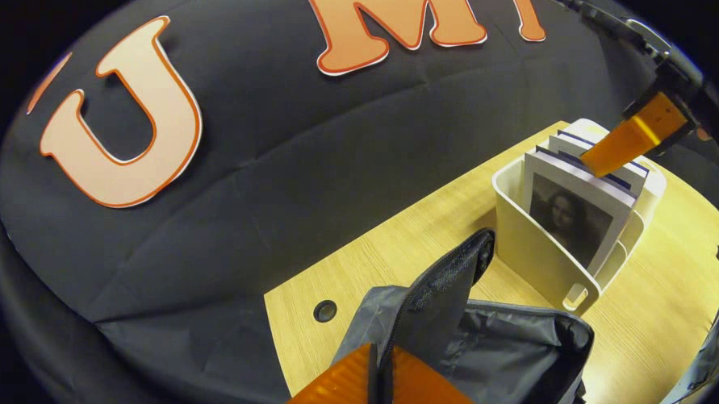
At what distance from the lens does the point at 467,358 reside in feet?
1.02

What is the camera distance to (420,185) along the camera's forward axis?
62.6 cm

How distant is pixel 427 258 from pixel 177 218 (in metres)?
0.51

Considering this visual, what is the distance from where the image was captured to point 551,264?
11.49 inches

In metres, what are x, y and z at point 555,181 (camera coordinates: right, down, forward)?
(0.261, -0.044, 0.275)

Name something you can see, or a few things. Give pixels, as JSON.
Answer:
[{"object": "wooden table", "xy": [650, 325]}]

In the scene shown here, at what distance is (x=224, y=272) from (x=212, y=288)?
0.07 metres

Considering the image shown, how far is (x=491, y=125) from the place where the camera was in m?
0.60

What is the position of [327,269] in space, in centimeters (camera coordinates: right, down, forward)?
(-8.1, 18.8, 61.1)

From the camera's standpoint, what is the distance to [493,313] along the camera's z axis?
321 mm

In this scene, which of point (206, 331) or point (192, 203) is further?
point (206, 331)

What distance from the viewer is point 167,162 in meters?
0.33

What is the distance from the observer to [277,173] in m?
0.44

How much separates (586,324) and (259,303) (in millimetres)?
736

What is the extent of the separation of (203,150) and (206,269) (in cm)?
30.3

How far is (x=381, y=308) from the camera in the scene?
434mm

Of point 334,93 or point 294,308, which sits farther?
point 294,308
